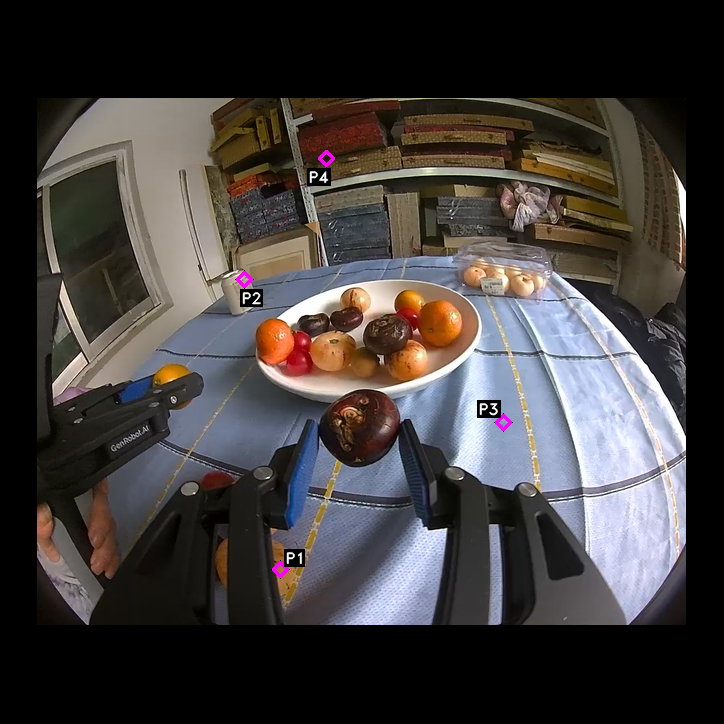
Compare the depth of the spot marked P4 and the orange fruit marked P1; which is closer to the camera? the orange fruit marked P1
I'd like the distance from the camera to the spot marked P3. 17.7 cm
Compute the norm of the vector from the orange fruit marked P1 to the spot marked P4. 150.2 cm
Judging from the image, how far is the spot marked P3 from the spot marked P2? 51.1 cm
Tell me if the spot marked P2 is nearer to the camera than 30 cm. nope
